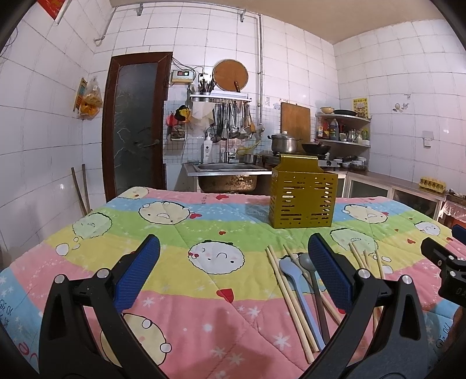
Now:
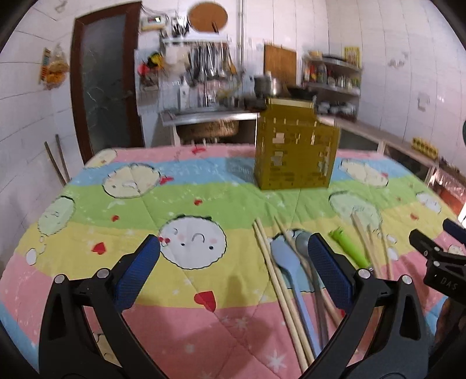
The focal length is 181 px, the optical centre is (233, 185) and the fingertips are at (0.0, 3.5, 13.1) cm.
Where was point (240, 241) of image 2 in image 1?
[255, 259]
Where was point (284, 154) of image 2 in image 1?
[292, 198]
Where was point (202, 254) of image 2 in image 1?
[224, 265]
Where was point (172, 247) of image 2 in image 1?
[200, 259]
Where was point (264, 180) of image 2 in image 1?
[276, 219]
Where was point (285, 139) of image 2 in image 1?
[293, 185]
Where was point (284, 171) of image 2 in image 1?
[293, 212]
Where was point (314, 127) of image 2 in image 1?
[318, 174]
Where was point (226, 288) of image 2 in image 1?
[242, 288]
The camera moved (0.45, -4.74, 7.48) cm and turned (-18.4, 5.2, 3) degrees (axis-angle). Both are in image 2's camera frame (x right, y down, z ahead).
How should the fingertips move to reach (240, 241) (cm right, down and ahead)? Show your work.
Same point in image 1: (255, 259)
Lens distortion: too large to triangulate
Depth ≈ 22.9 cm
Right of the camera ≈ 1.0 cm
Down from the camera ≈ 7.4 cm
Offset = (right, down, depth) - fingertips = (1.0, 7.4, 22.9) - (0.0, 3.5, 13.1) = (1.0, 3.9, 9.8) cm
Would closing now pinch that exact spot? no
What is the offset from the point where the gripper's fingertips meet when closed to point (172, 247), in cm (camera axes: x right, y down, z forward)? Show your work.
Same point in image 1: (200, 259)
Lens distortion: small
Corrected for the turn = (200, 259) rotated by (18.4, -5.2, -3) degrees = (188, 200)
Shift in y = 200 - 247 = -47 px
Pixels from centre = 200 - 185 = 15 px
Depth = (focal length · move down - pixels from centre · move ahead) / shift = (181 · (-4.74) - 15 · 7.48) / (-47) = (-857.94 - 112.2) / (-47) = -970.14 / (-47) = 20.6 cm
Right of the camera ≈ -7.5 cm
Down from the camera ≈ 7.7 cm
Offset = (right, down, depth) - fingertips = (-7.5, 7.7, 20.6) - (0.0, 3.5, 13.1) = (-7.5, 4.2, 7.5) cm
Would closing now pinch that exact spot? no
